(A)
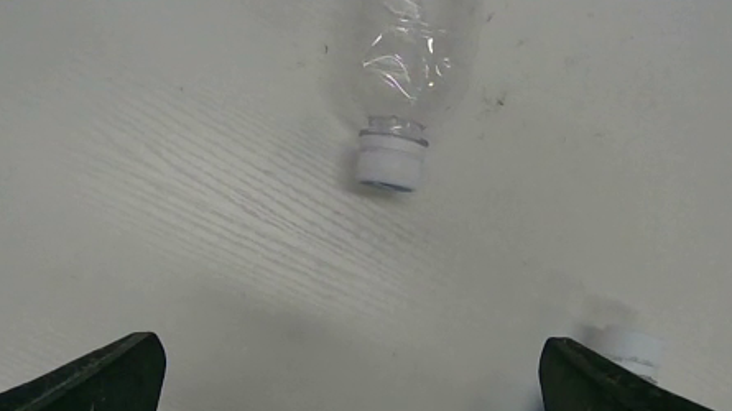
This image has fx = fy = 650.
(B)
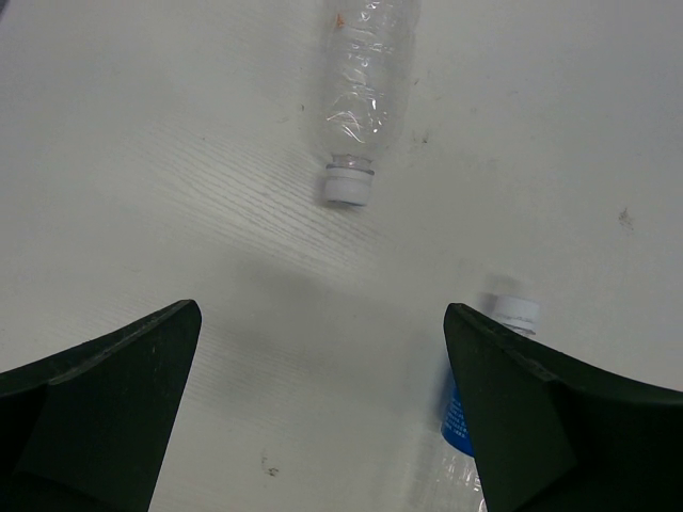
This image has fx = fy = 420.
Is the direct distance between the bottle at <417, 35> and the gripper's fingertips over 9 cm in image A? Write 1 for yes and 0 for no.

1

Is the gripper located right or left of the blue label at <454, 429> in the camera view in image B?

left

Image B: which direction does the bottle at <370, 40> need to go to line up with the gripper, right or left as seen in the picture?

left

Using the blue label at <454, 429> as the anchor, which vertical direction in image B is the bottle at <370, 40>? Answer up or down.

up

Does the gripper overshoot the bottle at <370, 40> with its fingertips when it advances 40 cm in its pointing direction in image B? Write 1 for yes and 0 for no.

1

